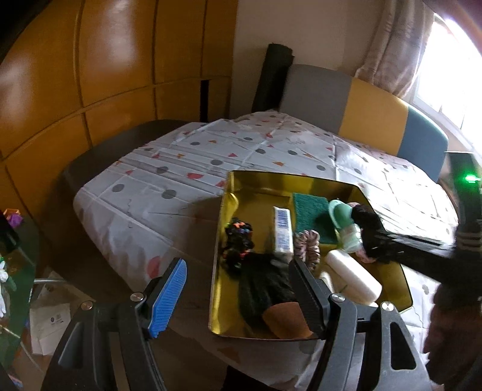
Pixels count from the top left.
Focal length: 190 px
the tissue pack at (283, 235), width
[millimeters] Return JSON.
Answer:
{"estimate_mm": 25}
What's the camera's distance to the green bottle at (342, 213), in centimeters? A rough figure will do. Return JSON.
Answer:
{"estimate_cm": 26}
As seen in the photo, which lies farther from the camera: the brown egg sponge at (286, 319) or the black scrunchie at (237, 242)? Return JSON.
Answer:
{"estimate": "black scrunchie"}
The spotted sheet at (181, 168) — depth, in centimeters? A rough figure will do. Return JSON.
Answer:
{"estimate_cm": 42}
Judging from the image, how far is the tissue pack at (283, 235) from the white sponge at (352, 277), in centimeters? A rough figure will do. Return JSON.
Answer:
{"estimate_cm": 11}
